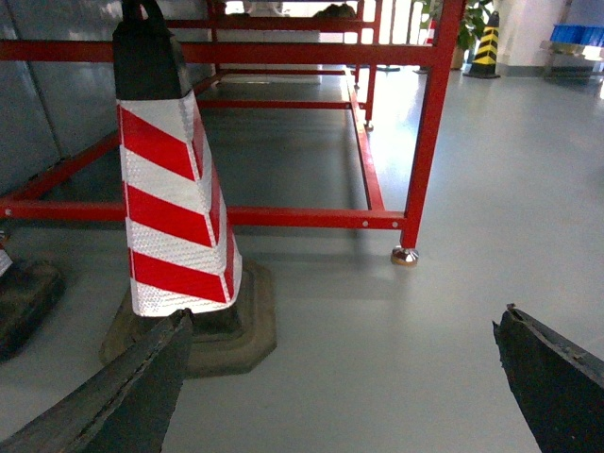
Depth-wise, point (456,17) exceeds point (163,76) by 16.8 centimetres.
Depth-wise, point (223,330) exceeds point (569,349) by 74.0 centimetres.
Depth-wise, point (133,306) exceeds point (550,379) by 68.9 centimetres.
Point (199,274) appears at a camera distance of 74.9 centimetres.
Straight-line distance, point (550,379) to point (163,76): 66.3 centimetres.
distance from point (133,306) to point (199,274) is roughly 15.6 centimetres
